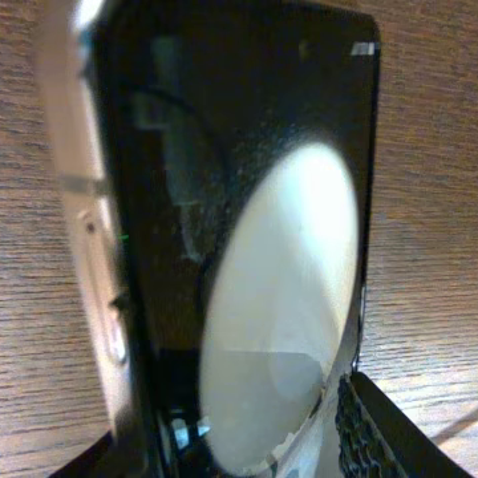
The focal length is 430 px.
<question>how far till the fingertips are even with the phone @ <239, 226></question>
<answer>Approx. 1.0 centimeters.</answer>
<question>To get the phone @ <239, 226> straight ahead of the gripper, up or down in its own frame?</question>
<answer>Up.</answer>
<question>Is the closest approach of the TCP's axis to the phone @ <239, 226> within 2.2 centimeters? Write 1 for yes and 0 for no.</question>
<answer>0</answer>
